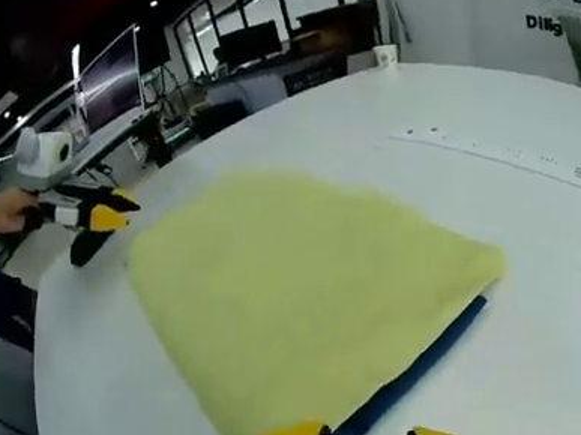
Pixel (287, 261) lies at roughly 25.1 cm from the camera.
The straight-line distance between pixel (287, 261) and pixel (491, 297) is 15.4 cm.
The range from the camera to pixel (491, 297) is 16.7 cm.
